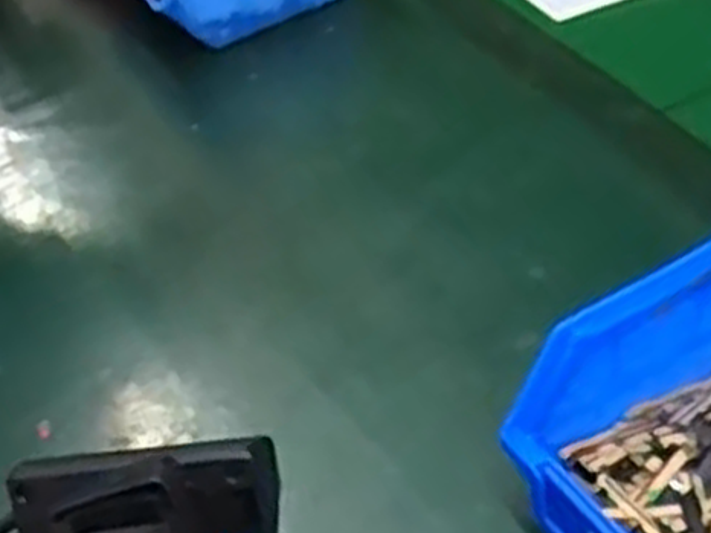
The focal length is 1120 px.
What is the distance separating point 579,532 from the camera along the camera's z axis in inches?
13.75

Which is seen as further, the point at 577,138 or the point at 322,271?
the point at 577,138

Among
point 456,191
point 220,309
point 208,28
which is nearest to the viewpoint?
point 220,309

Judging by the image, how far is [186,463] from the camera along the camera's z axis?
29.4 centimetres

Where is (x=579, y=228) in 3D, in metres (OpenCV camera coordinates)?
(0.099, -0.017, 0.494)

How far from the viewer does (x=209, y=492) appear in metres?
0.289

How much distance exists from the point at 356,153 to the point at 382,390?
155mm

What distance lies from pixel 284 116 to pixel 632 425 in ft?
0.901

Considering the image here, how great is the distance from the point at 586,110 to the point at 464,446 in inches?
8.22

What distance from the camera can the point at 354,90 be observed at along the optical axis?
58.8 cm

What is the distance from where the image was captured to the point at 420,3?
0.645 meters

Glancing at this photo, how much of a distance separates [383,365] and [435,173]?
0.410 feet

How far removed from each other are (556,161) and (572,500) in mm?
216

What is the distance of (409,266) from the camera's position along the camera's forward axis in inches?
19.08

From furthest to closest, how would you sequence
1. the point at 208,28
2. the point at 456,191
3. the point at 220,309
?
the point at 208,28, the point at 456,191, the point at 220,309

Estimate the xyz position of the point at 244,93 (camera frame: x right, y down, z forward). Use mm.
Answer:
(-60, -94, 604)

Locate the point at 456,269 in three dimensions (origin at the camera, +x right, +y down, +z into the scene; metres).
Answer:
(0.044, 0.001, 0.483)

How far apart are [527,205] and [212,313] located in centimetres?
15.3

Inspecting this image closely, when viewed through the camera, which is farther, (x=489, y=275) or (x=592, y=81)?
(x=592, y=81)

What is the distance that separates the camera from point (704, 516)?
349 millimetres

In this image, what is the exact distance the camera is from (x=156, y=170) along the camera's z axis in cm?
55.9

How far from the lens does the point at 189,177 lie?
554 millimetres
